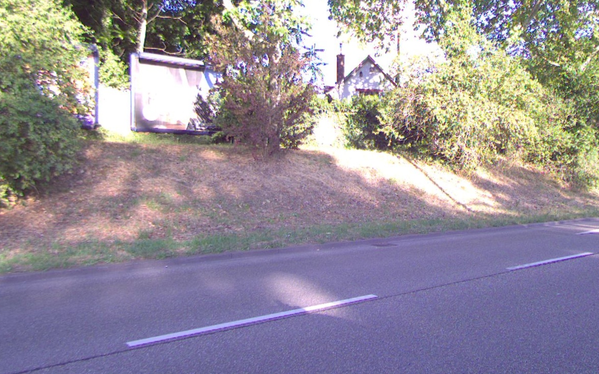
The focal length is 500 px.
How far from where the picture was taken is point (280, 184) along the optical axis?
14979 millimetres

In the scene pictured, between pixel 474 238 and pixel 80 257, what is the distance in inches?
325

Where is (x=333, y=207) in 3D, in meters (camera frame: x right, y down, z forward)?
(1.02, 0.56, 14.43)

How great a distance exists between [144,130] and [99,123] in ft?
5.18

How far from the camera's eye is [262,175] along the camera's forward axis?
15241 millimetres

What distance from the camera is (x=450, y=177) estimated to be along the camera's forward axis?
19.8m

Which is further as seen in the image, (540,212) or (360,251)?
(540,212)

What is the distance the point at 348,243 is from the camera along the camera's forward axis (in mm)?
10912

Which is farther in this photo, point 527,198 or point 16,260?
point 527,198

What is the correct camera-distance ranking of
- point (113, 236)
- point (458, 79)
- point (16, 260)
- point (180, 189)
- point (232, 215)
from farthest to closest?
1. point (458, 79)
2. point (180, 189)
3. point (232, 215)
4. point (113, 236)
5. point (16, 260)

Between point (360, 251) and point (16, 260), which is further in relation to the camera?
point (360, 251)

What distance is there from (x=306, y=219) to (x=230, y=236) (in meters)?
3.11

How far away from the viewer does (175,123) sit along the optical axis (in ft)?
67.3

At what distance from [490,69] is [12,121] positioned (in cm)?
1537

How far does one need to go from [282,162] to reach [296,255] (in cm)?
701

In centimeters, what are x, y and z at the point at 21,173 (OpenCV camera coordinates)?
(-527, -26, 1023)

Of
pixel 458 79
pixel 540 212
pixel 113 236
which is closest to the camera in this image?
pixel 113 236

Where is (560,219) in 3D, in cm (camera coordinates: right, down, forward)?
(877, 107, 1607)

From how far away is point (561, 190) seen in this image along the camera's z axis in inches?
889

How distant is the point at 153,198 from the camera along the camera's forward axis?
12.7m

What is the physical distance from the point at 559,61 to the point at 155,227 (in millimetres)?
25262

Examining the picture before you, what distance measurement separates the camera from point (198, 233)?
35.6ft

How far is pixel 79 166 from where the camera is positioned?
1326 cm
